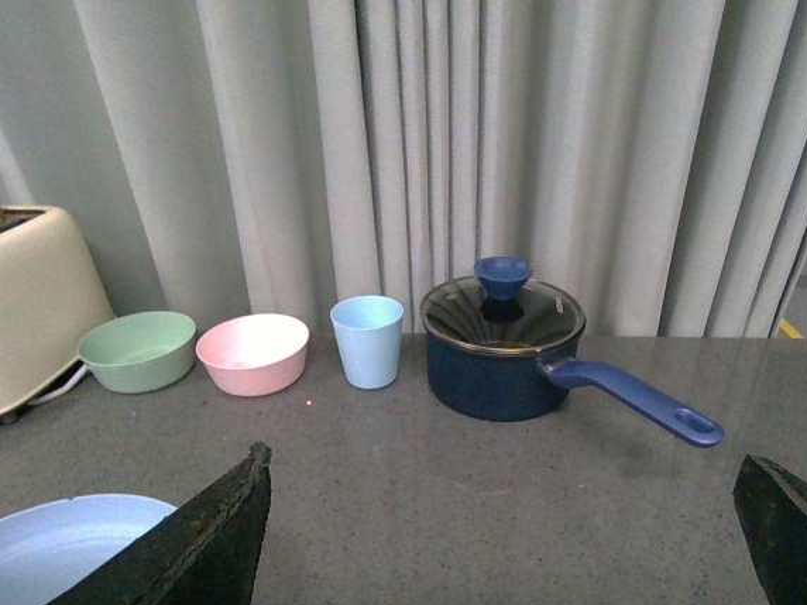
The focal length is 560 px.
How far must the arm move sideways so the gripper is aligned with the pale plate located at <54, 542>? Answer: Left 29.8 cm.
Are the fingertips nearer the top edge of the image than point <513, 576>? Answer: Yes.
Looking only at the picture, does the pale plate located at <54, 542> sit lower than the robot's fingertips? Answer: Yes.
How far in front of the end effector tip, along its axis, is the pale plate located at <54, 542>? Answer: Approximately 20.1 cm.
